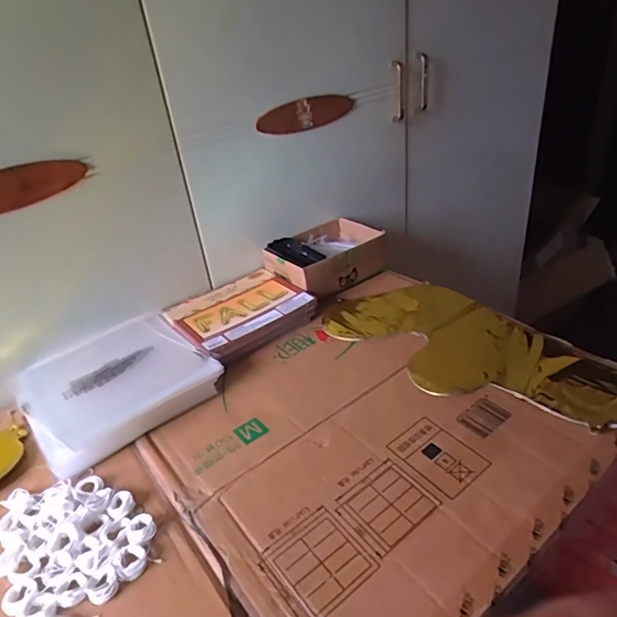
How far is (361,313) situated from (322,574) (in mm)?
428

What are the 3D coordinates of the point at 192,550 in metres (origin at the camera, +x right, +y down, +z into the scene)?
(-0.109, 0.229, 0.459)

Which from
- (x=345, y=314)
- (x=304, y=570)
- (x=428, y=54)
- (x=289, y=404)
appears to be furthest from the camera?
(x=428, y=54)

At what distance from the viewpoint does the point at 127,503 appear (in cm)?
50.7

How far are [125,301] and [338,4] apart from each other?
0.715 m

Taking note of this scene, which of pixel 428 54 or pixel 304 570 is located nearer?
pixel 304 570

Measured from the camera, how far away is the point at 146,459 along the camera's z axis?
567mm

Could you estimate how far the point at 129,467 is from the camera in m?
0.558

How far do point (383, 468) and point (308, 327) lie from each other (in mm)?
295

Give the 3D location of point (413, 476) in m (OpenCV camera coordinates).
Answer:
(0.110, 0.176, 0.509)

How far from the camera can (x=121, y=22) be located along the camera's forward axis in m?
0.640

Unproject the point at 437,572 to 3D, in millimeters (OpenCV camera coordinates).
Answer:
(113, 231, 425)

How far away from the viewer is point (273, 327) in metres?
0.734

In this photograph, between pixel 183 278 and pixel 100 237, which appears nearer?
pixel 100 237

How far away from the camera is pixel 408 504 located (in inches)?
18.97

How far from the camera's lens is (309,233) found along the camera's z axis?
0.909 meters

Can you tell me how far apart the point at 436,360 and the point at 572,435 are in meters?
0.177

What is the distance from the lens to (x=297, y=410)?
0.604 m

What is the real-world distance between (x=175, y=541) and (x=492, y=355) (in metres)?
0.452

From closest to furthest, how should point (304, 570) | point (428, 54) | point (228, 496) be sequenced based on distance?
point (304, 570) < point (228, 496) < point (428, 54)

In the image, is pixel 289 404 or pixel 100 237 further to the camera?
pixel 100 237

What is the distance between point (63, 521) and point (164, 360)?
242 mm

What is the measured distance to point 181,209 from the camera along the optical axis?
771mm
